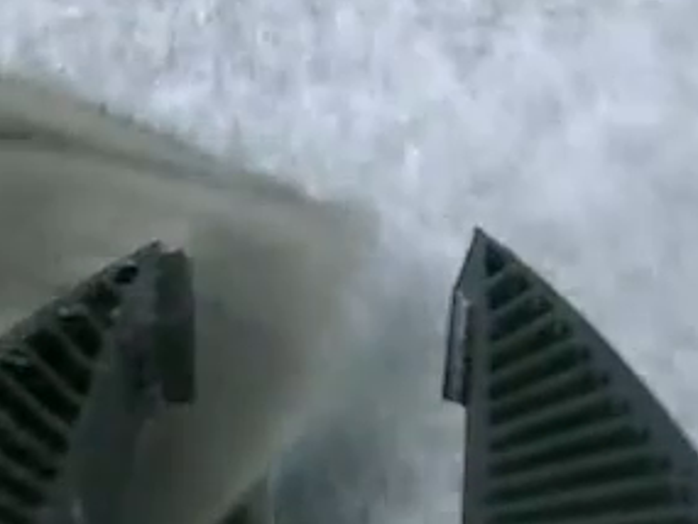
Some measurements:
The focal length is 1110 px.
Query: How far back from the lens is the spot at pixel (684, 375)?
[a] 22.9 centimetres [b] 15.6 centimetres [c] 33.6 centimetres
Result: b
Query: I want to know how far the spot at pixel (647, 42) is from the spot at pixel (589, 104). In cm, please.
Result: 0.9 centimetres
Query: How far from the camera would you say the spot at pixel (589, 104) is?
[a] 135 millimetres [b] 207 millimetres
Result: a
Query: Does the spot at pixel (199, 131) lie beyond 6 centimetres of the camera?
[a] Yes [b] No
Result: a
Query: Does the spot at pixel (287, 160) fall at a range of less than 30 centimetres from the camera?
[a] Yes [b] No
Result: a
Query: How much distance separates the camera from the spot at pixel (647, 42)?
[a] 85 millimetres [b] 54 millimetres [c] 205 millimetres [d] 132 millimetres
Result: d
